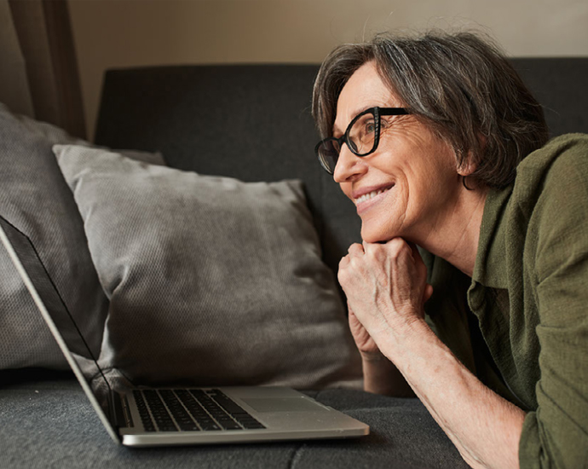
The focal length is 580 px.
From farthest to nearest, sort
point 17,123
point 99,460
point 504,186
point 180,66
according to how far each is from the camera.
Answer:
point 180,66
point 17,123
point 504,186
point 99,460

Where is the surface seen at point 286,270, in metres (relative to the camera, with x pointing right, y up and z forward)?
(-0.02, -0.09, 1.37)

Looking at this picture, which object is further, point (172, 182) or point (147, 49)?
point (147, 49)

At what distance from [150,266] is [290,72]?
35.0 inches

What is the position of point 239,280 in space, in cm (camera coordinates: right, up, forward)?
(-12, -10, 130)

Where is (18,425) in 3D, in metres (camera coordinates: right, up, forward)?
(-0.37, -0.26, 0.78)

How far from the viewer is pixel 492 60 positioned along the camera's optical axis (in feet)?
3.61

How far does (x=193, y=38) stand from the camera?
226cm

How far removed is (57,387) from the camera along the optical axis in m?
1.12

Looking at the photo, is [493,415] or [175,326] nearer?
[493,415]

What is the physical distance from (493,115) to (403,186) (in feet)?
0.67

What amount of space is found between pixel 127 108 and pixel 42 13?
380 millimetres

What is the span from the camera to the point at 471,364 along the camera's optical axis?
1.15m

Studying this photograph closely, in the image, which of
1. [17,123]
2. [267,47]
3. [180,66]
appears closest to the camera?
[17,123]

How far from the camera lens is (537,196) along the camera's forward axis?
33.5 inches

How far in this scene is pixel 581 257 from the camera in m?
0.73

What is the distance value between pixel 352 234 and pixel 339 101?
53 cm

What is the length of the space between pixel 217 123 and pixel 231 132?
0.05 meters

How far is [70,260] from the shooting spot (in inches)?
48.3

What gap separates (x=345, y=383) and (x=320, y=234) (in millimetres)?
484

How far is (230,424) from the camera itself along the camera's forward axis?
751 millimetres

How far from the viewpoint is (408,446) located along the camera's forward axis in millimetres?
816

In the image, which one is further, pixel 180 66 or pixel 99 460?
pixel 180 66
